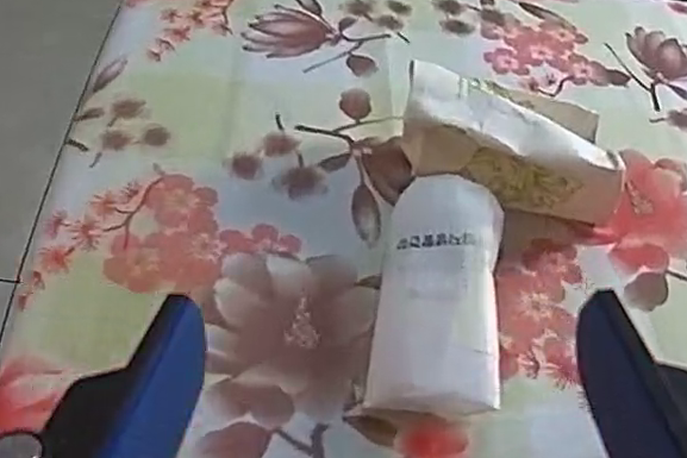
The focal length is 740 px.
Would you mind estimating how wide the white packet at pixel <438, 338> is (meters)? 0.040
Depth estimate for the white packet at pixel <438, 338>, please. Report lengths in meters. 0.231
